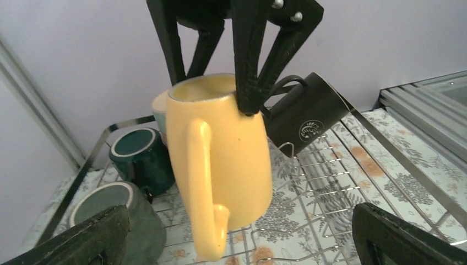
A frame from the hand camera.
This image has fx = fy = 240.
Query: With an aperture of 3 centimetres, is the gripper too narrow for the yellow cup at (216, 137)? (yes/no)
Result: yes
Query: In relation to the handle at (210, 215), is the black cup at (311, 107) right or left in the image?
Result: right
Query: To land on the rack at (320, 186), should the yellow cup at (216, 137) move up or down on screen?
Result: down
